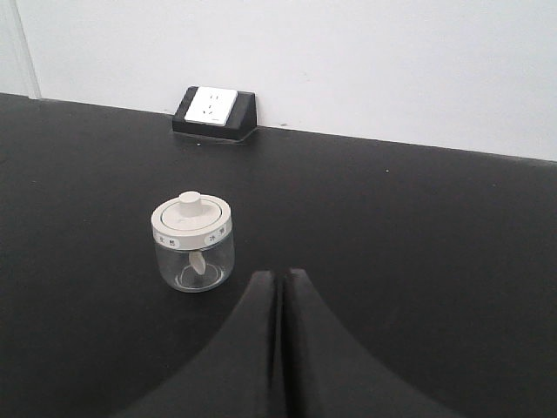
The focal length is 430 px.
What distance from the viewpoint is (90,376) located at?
0.364 metres

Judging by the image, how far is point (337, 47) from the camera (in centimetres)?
75.9

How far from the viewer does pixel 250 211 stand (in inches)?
23.40

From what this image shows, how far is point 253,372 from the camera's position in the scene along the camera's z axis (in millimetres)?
75

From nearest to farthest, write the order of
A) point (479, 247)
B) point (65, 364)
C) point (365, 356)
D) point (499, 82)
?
point (365, 356), point (65, 364), point (479, 247), point (499, 82)

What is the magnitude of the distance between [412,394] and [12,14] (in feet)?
3.845

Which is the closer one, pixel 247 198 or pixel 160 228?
pixel 160 228

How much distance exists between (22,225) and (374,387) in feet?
2.003

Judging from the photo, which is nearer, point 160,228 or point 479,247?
point 160,228

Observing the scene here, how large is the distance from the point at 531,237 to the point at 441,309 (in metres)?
0.197

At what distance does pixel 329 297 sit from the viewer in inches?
17.45

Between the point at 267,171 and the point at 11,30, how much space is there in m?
0.742

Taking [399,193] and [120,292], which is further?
[399,193]

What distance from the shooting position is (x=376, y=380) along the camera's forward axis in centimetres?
7.2

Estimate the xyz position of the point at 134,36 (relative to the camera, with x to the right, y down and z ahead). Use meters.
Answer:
(-0.295, -0.328, 0.890)

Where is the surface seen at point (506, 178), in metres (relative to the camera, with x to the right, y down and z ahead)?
(0.358, -0.024, 0.669)

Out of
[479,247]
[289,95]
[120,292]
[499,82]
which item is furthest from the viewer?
[289,95]

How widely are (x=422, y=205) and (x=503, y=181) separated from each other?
15.9 centimetres

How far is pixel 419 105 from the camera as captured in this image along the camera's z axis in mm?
759

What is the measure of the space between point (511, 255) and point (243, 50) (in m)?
0.582

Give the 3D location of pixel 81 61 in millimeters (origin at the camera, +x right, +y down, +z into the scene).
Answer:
(-440, -300, 968)

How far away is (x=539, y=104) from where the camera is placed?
69.5 cm

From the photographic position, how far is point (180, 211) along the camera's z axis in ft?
1.411
